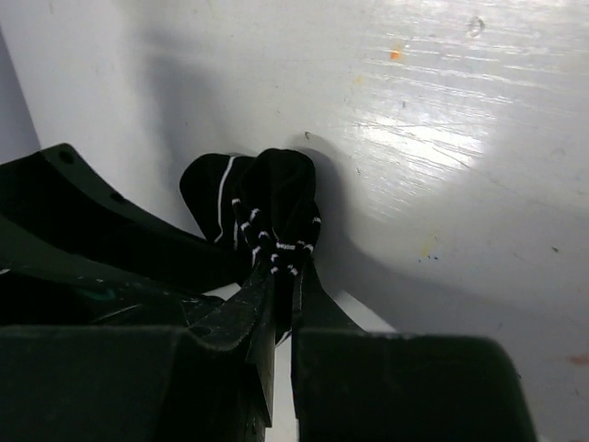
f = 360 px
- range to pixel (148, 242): 18.1 centimeters
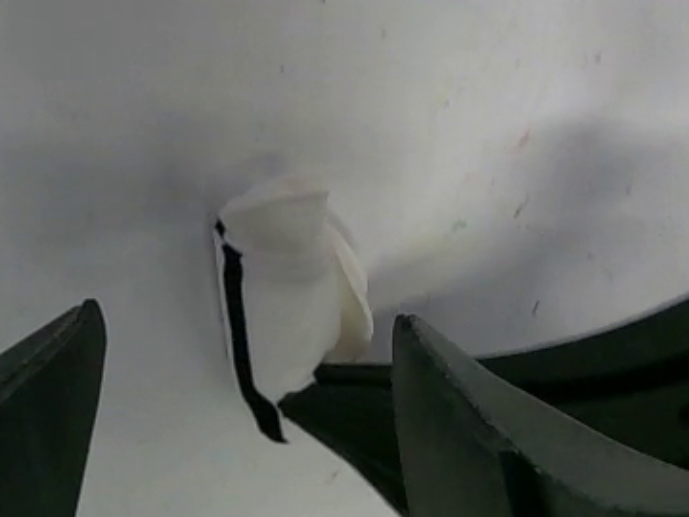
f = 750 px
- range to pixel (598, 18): 27.3 centimeters
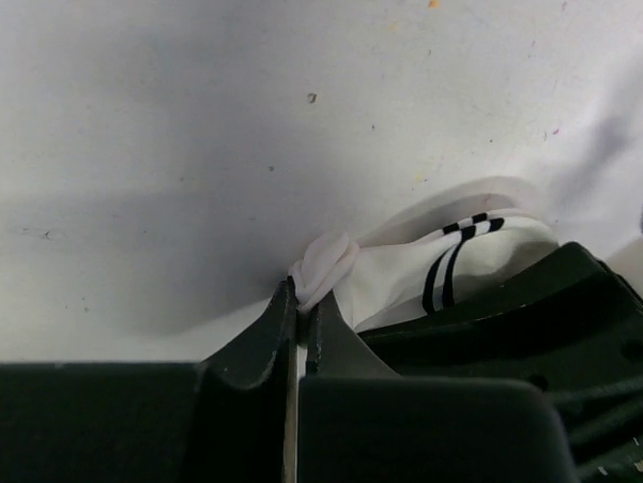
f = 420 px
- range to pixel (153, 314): 13.2 centimeters
